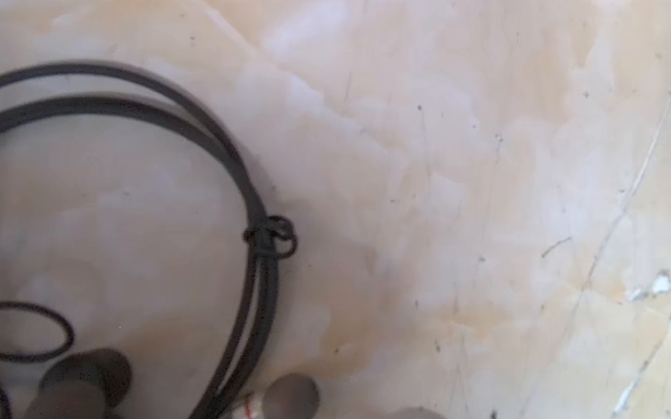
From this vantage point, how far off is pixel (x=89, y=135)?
13.5 centimeters

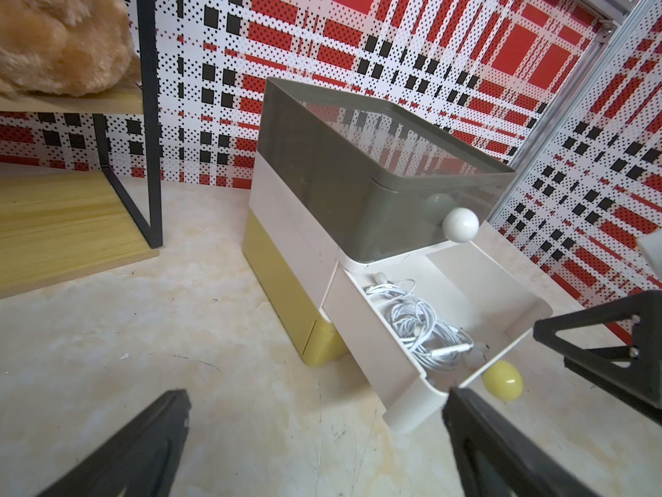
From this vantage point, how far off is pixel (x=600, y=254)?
63.6 centimeters

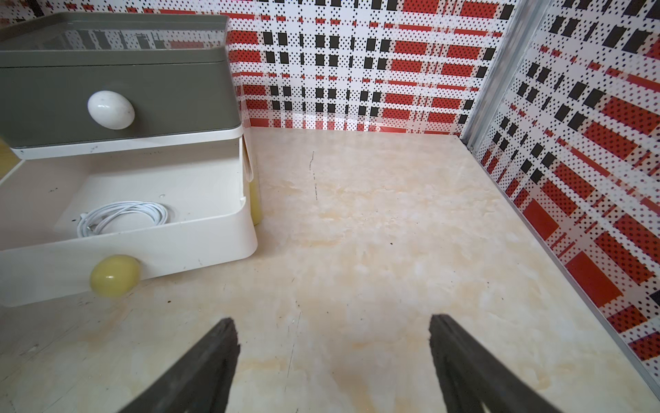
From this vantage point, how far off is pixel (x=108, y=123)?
19.4 centimeters

